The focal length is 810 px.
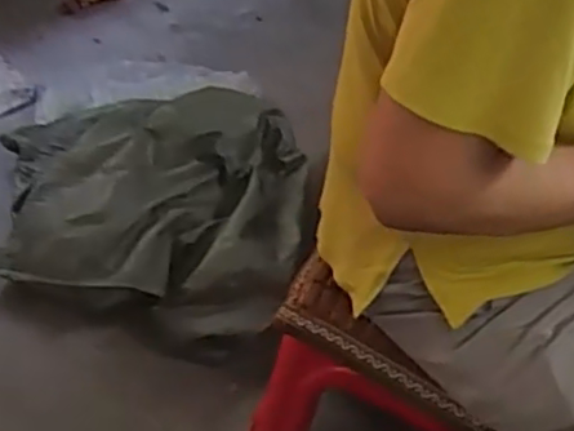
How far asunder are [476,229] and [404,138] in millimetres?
82

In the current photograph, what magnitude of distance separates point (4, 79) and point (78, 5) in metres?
0.28

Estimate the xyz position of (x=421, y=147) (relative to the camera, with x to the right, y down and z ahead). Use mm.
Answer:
(89, -45, 538)

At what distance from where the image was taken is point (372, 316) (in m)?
0.74

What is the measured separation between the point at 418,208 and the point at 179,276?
0.87 m

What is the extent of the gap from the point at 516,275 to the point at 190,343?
77.0 centimetres

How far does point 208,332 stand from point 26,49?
2.912 feet

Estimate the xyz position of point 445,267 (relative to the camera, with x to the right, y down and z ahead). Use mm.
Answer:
(136, 45, 692)

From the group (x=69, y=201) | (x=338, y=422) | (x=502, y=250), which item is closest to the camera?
(x=502, y=250)

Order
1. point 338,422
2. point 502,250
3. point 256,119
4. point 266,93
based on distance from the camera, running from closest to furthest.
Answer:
point 502,250 < point 338,422 < point 256,119 < point 266,93

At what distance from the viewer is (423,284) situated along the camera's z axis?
702mm

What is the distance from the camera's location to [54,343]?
4.458 feet

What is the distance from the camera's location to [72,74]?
1.82 meters

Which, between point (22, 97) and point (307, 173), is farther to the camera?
point (22, 97)

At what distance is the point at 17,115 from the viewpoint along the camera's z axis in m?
1.66

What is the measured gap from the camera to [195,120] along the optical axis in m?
1.50

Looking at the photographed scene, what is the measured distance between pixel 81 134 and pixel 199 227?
0.31 meters

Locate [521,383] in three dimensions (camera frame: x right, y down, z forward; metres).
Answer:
(0.192, 0.138, 0.659)

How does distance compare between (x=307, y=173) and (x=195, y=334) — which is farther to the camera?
(x=307, y=173)

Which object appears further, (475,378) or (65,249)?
(65,249)

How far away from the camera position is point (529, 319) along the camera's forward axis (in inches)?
26.30

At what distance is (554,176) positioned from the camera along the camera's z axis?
0.55 m

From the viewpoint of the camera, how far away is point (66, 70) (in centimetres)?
182.4
